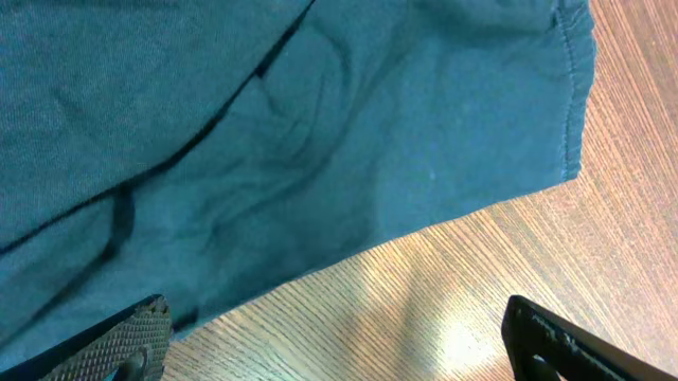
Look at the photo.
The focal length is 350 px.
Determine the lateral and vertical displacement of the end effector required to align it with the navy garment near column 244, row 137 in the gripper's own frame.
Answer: Go 29 millimetres to the left and 40 millimetres up.
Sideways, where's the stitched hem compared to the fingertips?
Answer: 124 millimetres to the right, approximately.
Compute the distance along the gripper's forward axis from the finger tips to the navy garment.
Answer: 35 millimetres in the pointing direction.
